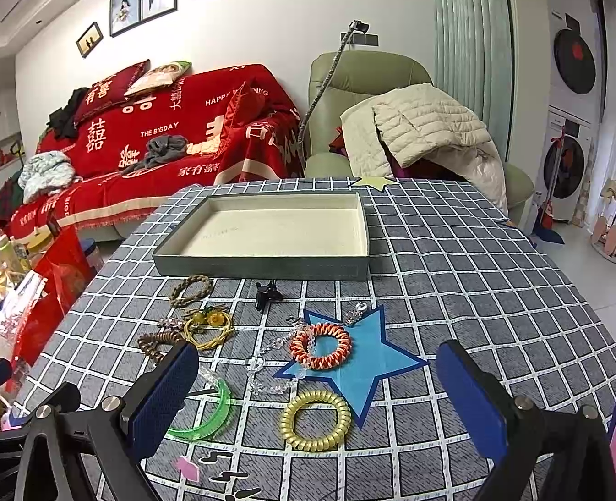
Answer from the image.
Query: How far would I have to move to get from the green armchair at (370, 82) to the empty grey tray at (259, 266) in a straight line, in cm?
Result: About 139.6 centimeters.
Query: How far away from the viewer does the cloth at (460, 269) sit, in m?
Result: About 0.341 meters.
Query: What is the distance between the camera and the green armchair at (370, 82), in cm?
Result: About 130.3 centimeters.
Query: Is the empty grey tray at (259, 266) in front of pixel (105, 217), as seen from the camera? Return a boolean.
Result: True
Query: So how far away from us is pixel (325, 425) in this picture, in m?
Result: About 0.188 meters.
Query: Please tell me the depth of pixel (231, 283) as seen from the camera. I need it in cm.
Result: About 34.5 centimeters.
